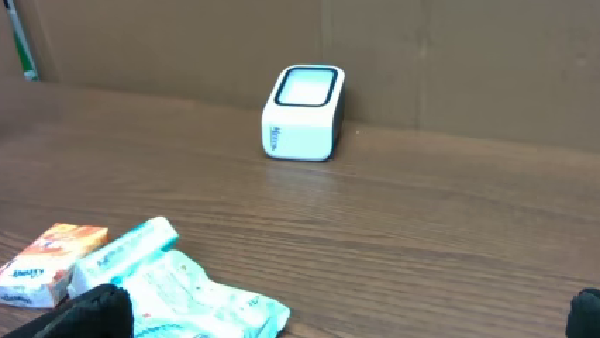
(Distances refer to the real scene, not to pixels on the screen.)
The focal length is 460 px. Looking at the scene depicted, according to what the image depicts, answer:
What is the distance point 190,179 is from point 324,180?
0.16 m

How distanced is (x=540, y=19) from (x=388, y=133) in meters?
0.24

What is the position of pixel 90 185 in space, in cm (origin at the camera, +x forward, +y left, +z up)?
(55.9, 23.9, -1.8)

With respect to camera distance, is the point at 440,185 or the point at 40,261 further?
the point at 440,185

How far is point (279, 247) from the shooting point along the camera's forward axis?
0.42 m

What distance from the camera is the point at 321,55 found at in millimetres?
663

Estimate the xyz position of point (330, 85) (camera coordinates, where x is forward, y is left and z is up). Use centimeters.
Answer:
(58.2, -4.0, 10.8)

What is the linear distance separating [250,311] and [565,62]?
45.8cm

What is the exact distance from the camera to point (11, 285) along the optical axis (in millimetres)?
376

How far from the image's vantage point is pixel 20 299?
0.38m

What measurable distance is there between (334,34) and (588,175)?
37.5cm

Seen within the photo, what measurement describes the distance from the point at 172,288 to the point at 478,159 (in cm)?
37.8

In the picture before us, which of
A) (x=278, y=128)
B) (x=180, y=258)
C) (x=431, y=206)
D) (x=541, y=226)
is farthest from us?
(x=278, y=128)

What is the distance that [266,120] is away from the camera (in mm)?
562

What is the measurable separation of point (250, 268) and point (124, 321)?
1.006ft

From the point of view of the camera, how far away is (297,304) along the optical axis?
14.16 inches

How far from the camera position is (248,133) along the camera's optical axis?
26.22 inches

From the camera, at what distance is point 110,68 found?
0.89 metres

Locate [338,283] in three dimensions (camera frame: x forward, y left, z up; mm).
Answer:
(376, -33, -93)

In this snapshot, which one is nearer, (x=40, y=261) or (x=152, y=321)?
(x=152, y=321)

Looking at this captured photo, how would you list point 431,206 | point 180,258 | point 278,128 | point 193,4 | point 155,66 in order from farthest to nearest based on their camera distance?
point 155,66 → point 193,4 → point 278,128 → point 431,206 → point 180,258

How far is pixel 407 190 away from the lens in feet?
1.62

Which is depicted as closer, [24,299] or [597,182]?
[24,299]
